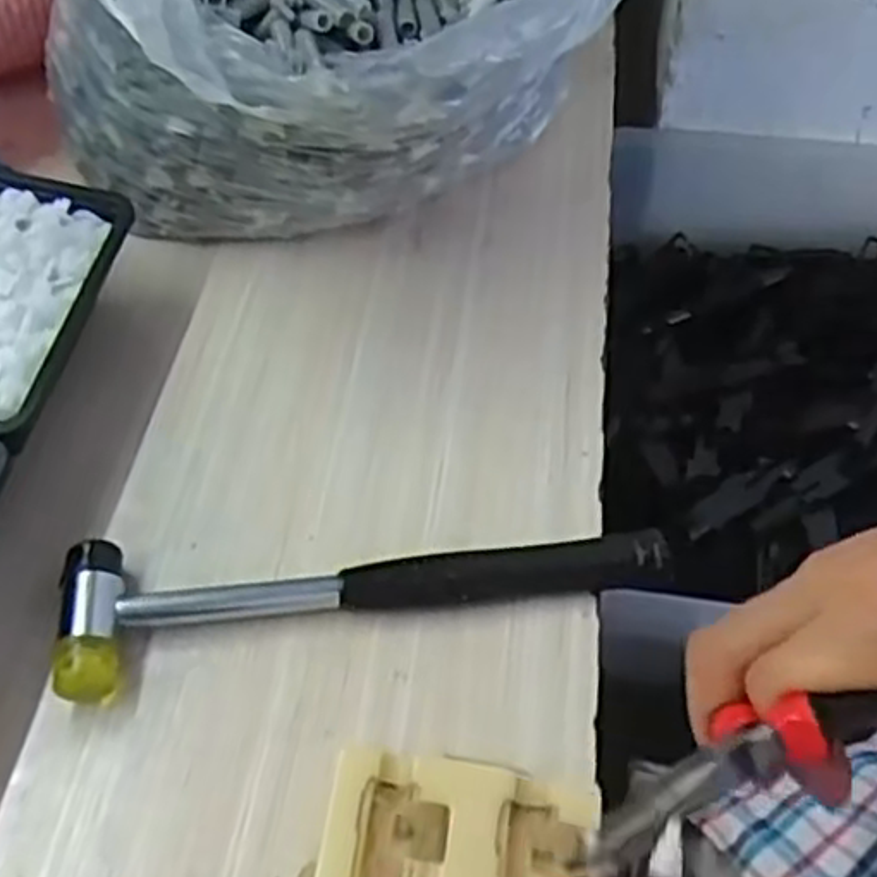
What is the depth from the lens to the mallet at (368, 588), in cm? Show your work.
Edges: (60, 576), (661, 568)
True size across the line of sight ≈ 23.9 cm
Apparent size = √((661 − 60)² + (576 − 568)²) = 601 px
Focal length ≈ 1030 px
Distance from the camera = focal length × true size / apparent size = 1030 × 23.9 / 601 = 41.0 cm
